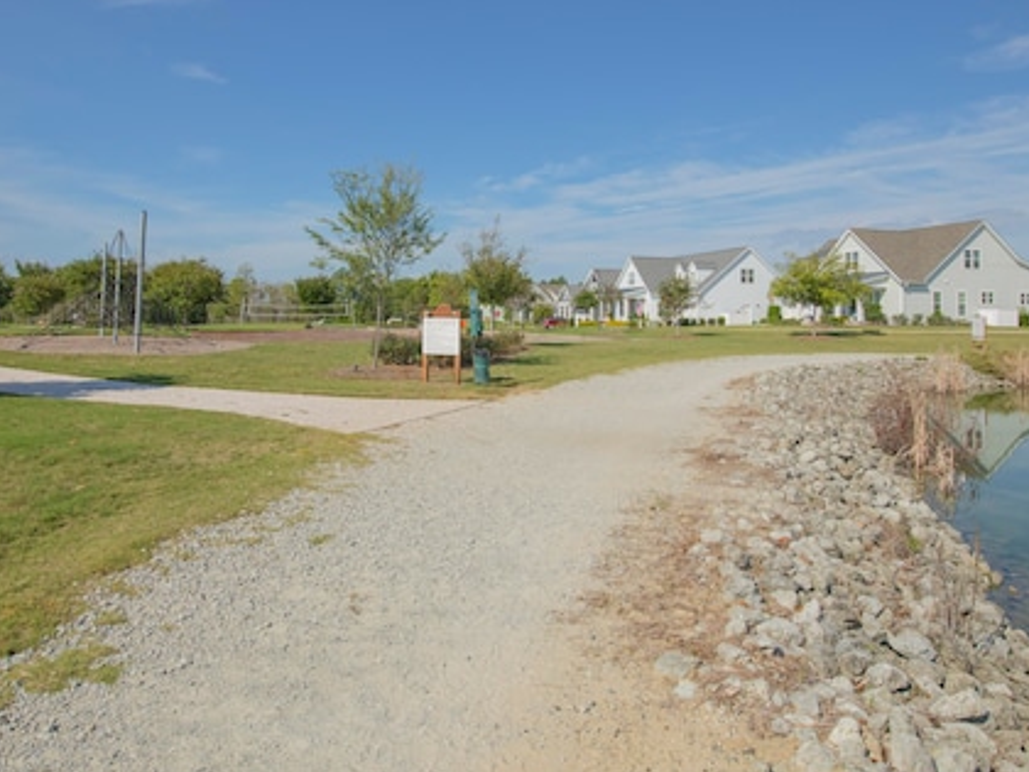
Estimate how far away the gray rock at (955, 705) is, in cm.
419.1
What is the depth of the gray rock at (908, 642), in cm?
491.6
